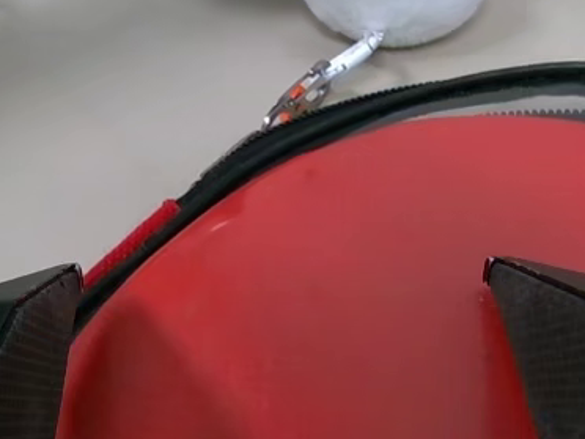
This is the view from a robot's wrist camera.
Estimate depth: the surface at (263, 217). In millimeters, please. 119
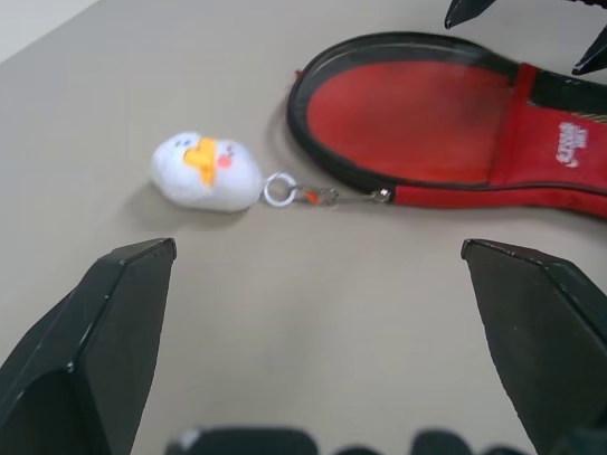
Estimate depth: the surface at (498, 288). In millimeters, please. 92
